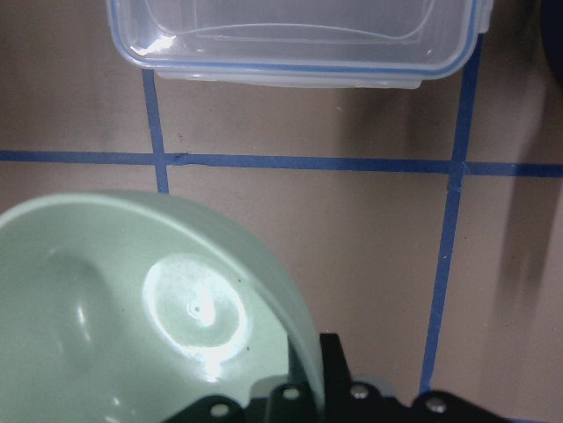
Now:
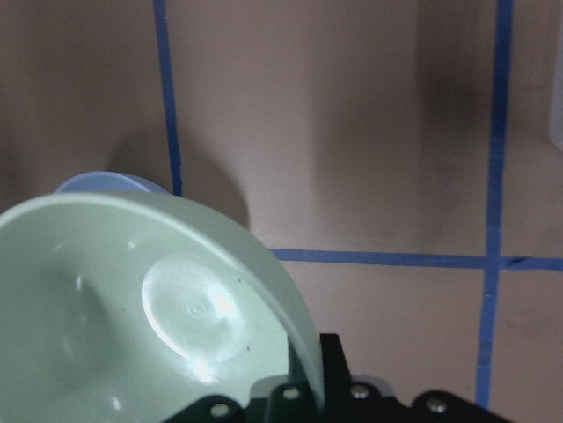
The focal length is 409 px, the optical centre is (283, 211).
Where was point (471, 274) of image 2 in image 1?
[145, 169]
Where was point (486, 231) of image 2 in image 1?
[151, 131]
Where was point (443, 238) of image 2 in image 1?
[120, 138]
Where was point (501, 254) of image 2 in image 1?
[165, 151]
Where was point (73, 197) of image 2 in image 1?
moved
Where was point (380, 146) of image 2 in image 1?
[56, 53]
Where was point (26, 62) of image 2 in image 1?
out of view
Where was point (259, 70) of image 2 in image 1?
out of view
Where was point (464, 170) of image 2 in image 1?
[124, 75]
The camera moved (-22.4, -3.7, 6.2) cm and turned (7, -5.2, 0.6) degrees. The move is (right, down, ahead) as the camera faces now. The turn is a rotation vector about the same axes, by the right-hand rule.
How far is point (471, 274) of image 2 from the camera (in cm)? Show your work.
Match in image 1: (145, 169)
Lens distortion: small
Without the rotation = (145, 169) rotated by (-7, 5.2, -0.6) degrees = (186, 221)
Disparity in x = 186 - 471 = -285 px
Pixels from centre = 186 - 283 = -97 px
Depth = (focal length × move right - pixels from centre × move ahead) / disparity = (409 × (-22.4) - (-97) × 6.2) / (-285) = (-9161.6 - (-601.4)) / (-285) = -8560.2 / (-285) = 30.0 cm
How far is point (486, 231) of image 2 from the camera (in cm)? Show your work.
Match in image 1: (151, 131)
Lens distortion: small
Without the rotation = (151, 131) rotated by (-7, 5.2, -0.6) degrees = (192, 184)
Disparity in x = 192 - 486 = -294 px
Pixels from centre = 192 - 283 = -91 px
Depth = (focal length × move right - pixels from centre × move ahead) / disparity = (409 × (-22.4) - (-91) × 6.2) / (-294) = (-9161.6 - (-564.2)) / (-294) = -8597.4 / (-294) = 29.2 cm
